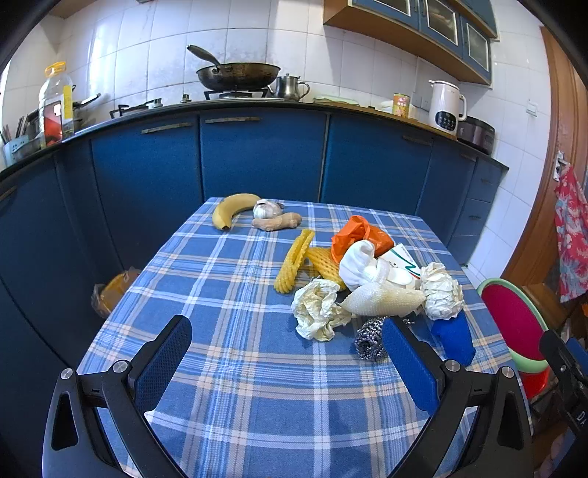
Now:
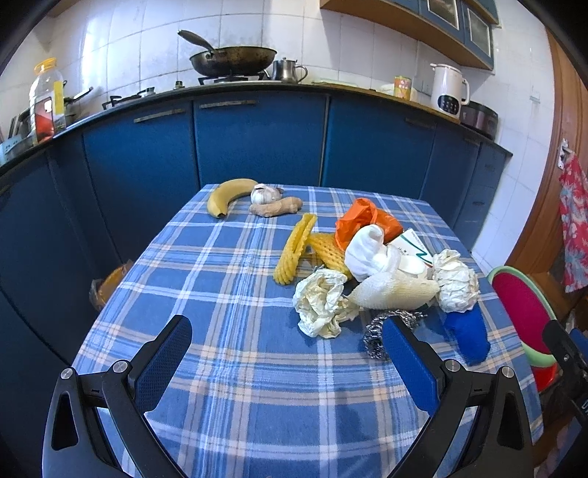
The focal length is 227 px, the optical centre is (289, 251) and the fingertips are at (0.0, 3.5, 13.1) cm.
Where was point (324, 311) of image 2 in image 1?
[319, 316]
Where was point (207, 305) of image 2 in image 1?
[213, 309]
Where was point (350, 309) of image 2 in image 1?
[343, 315]
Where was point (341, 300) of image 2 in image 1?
[335, 307]
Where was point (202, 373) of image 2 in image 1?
[208, 369]
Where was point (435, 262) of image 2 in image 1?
[422, 274]
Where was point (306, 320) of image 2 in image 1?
[303, 324]
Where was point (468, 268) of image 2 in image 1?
[451, 280]
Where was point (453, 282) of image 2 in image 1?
[437, 292]
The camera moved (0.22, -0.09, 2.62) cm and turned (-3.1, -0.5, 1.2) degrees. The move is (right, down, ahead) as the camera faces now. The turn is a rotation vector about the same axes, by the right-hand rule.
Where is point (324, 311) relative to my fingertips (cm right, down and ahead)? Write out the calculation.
Same point in image 1: (319, 316)
Lens distortion: small
With the camera's turn undone = (319, 316) rotated by (3.1, 0.5, -1.2) degrees = (322, 302)
Disparity in y = 302 − 311 = -9 px, too small to triangulate
Estimated depth ≈ 18.9 cm
Right of the camera ≈ 3.1 cm
Down from the camera ≈ 5.2 cm
Offset = (right, down, depth) − fingertips = (3.1, 5.2, 18.9) − (0.0, 3.5, 13.1) = (3.1, 1.7, 5.8) cm
Between the fingers? no
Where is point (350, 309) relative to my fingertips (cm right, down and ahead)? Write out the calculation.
Same point in image 1: (343, 315)
Lens distortion: small
With the camera's turn undone = (343, 315) rotated by (3.1, 0.5, -1.2) degrees = (346, 301)
Disparity in y = 301 − 309 = -8 px, too small to triangulate
Estimated depth ≈ 20.4 cm
Right of the camera ≈ 5.8 cm
Down from the camera ≈ 5.5 cm
Offset = (right, down, depth) − fingertips = (5.8, 5.5, 20.4) − (0.0, 3.5, 13.1) = (5.8, 2.0, 7.3) cm
Between the fingers? no
